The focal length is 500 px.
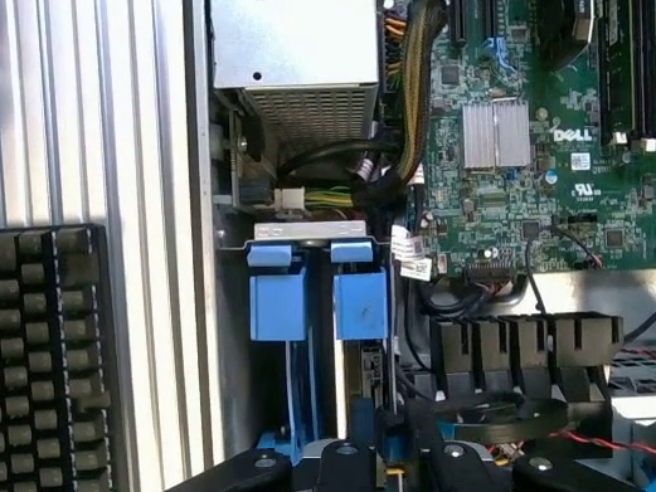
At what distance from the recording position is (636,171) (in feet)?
1.08

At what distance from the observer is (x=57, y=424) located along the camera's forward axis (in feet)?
1.08

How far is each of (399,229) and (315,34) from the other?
0.403ft

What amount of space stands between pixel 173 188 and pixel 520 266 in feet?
0.83

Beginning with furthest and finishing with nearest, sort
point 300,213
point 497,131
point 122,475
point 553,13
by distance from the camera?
point 122,475 > point 497,131 > point 553,13 > point 300,213

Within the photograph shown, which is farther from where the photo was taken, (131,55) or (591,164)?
(131,55)

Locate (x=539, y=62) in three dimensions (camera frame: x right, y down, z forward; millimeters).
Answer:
(144, -125, 332)

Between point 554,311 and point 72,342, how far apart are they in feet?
1.09

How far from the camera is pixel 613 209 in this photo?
33.1 centimetres

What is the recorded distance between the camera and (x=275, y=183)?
273 millimetres

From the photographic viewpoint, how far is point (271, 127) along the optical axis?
0.25 metres

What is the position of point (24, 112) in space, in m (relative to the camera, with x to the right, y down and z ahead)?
(-0.218, -0.096, 0.368)

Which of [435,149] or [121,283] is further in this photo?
[121,283]

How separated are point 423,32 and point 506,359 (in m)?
0.18

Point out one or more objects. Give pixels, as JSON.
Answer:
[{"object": "disk", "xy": [361, 390]}]

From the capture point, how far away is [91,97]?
36.7cm

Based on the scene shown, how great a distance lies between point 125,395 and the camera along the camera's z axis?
365mm

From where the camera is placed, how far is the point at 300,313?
19.9cm
